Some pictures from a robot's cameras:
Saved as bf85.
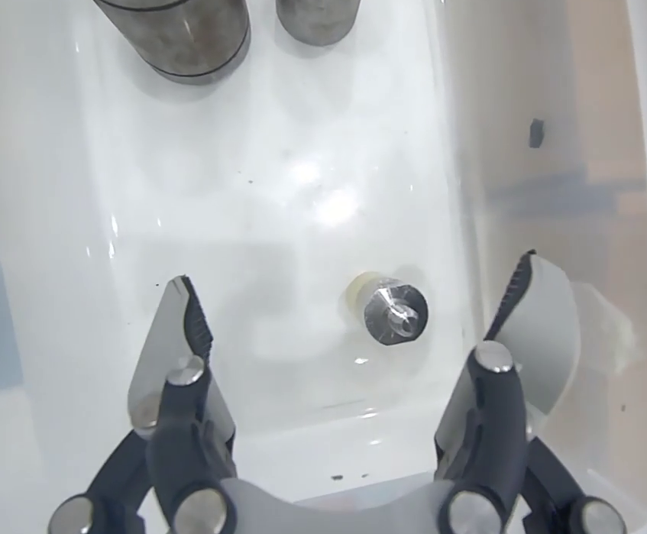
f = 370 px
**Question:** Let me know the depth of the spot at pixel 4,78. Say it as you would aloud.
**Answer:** Sixteen centimetres

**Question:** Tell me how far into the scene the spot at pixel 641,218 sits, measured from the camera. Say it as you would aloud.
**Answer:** Nine centimetres

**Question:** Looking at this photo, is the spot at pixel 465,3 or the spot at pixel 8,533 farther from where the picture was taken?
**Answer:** The spot at pixel 8,533

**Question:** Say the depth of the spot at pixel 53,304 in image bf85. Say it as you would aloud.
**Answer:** Seventeen centimetres

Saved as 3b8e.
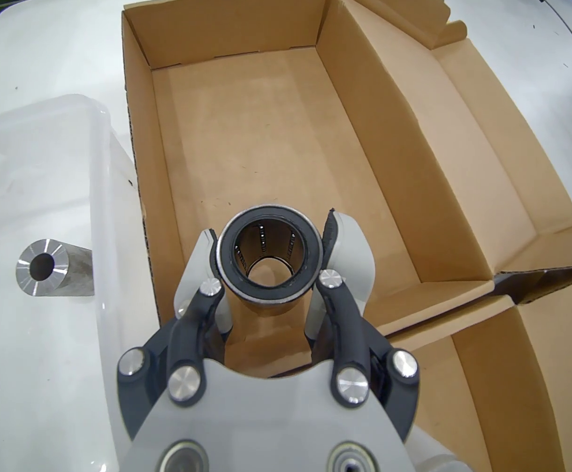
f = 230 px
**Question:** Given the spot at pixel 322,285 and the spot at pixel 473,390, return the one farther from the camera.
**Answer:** The spot at pixel 473,390

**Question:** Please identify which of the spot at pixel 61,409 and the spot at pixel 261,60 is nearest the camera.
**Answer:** The spot at pixel 61,409

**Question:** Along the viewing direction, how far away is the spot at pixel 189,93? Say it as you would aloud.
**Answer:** Twenty-three centimetres

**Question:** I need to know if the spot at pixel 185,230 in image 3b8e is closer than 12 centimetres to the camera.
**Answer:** Nope

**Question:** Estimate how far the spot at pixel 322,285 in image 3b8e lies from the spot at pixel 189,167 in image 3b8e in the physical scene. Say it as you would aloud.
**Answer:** Nineteen centimetres

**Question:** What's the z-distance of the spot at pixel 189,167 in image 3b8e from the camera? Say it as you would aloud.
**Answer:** Twenty-one centimetres

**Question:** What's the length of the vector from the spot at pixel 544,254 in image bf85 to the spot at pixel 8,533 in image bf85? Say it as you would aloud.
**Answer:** Twenty-nine centimetres

